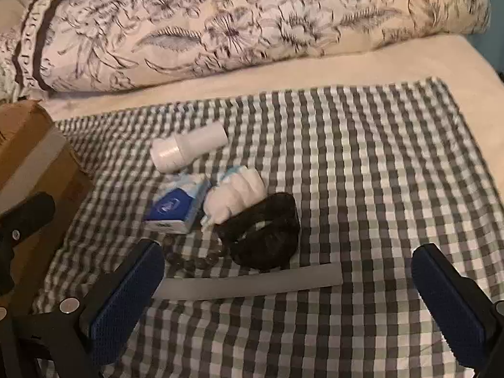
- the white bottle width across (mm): 37
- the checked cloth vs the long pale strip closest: long pale strip
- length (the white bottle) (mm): 100
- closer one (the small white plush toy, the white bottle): small white plush toy
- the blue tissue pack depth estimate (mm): 288
